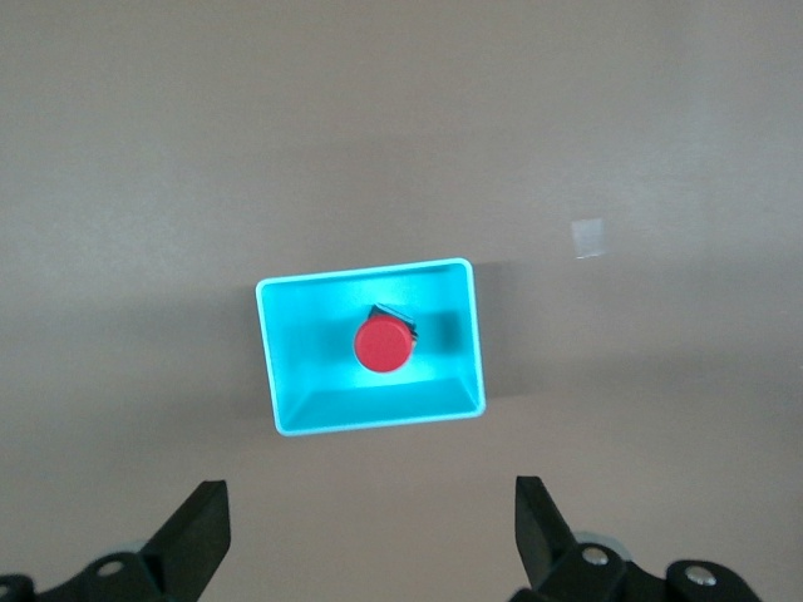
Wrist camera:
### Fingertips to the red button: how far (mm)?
168 millimetres

